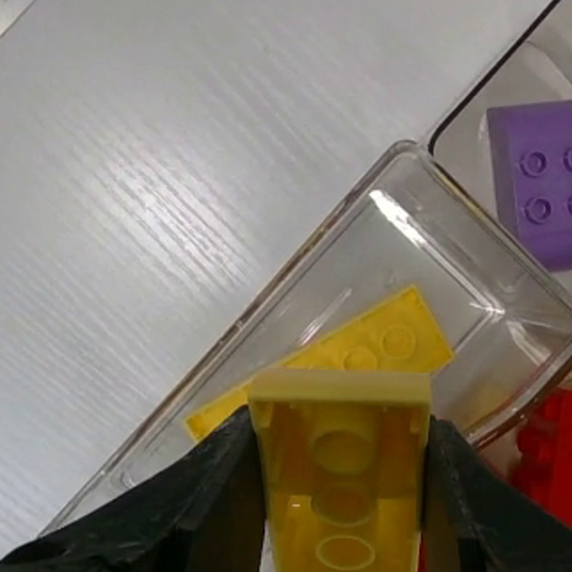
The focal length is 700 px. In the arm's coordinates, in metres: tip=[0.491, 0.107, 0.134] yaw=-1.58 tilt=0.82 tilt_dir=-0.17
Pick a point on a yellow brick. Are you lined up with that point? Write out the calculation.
Yellow brick: pixel (343, 434)
Going straight down, the gripper lands at: (344, 428)
Offset right in the image ≈ -0.003 m
Offset up in the image ≈ 0.003 m
Image right, in the arm's axes = (cos(yaw), sin(yaw)) = (cos(-1.58), sin(-1.58)) = (-0.009, -1.000)
Image up, in the arm's axes = (-sin(yaw), cos(yaw)) = (1.000, -0.009)
Move = offset right × image right + offset up × image up = -0.003 × (-0.009, -1.000) + 0.003 × (1.000, -0.009) = (0.003, 0.003) m
New position = tip + move = (0.491, 0.107) + (0.003, 0.003) = (0.494, 0.110) m
Distance to move = √(0.003² + 0.003²) = 0.004 m
Lined up (within 0.02 m)? 0.004 < 0.02, so yes
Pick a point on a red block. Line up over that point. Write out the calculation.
Red block: pixel (564, 437)
Going straight down, the gripper lands at: (344, 428)
Offset right in the image ≈ 0.085 m
Offset up in the image ≈ -0.020 m
Image right, in the arm's axes = (cos(yaw), sin(yaw)) = (cos(-1.58), sin(-1.58)) = (-0.009, -1.000)
Image up, in the arm's axes = (-sin(yaw), cos(yaw)) = (1.000, -0.009)
Move = offset right × image right + offset up × image up = 0.085 × (-0.009, -1.000) + (-0.020) × (1.000, -0.009) = (-0.021, -0.085) m
New position = tip + move = (0.491, 0.107) + (-0.021, -0.085) = (0.470, 0.022) m
Distance to move = √((-0.021)² + (-0.085)²) = 0.088 m
Lined up already (within 0.02 m)? 0.088 ≥ 0.02, so no
